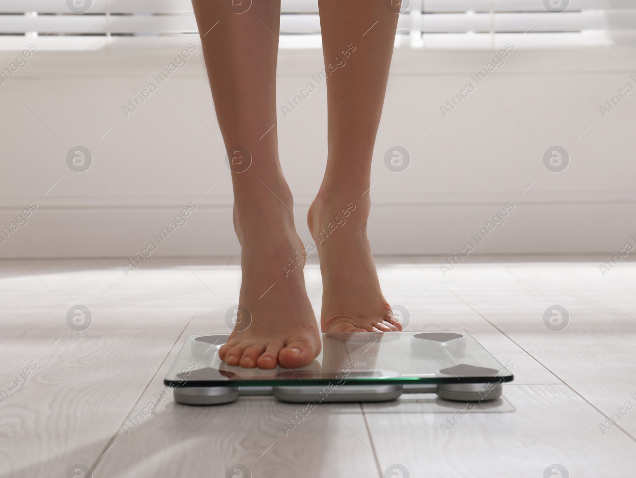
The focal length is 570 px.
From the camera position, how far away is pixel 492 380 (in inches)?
22.3

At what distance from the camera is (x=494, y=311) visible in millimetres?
1113

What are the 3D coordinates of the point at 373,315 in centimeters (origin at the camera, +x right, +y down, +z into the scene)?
(8, 11, 86)

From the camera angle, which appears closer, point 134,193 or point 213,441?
point 213,441

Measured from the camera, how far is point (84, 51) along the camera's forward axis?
224 centimetres

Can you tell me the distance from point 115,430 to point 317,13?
2.13 m

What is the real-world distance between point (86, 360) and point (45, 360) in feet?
0.19

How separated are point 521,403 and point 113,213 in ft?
6.31

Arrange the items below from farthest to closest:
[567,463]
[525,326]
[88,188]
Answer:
1. [88,188]
2. [525,326]
3. [567,463]

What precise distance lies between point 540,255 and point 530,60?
764mm

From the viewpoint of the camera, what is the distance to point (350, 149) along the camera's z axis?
2.98 ft

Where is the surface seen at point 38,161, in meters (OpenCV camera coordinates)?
(-1.07, -0.30, 2.21)

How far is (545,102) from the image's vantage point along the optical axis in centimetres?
224

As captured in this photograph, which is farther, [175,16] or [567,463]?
[175,16]

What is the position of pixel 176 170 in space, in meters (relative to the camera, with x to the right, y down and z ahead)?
(-0.55, -0.27, 2.22)

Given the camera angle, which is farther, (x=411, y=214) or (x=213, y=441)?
(x=411, y=214)

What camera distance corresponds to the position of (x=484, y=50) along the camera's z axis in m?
2.28

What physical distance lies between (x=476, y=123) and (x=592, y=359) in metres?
1.64

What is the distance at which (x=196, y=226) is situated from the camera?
2.21m

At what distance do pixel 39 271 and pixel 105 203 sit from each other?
445 millimetres

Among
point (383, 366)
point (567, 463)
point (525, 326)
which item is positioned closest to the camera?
point (567, 463)

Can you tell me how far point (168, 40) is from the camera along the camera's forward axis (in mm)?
2289

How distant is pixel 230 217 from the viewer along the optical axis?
221 centimetres
